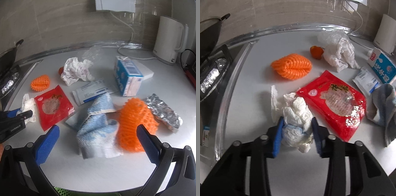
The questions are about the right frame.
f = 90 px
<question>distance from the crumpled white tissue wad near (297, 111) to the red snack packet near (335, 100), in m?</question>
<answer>About 0.072 m.</answer>
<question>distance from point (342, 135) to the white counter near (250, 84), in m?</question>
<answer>About 0.197 m.</answer>
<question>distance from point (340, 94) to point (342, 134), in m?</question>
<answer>About 0.068 m.</answer>
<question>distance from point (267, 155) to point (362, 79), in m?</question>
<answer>About 0.225 m.</answer>
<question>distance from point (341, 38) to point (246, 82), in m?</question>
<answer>About 0.234 m.</answer>
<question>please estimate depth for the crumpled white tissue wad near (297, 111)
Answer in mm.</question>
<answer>The depth is 108 mm.</answer>
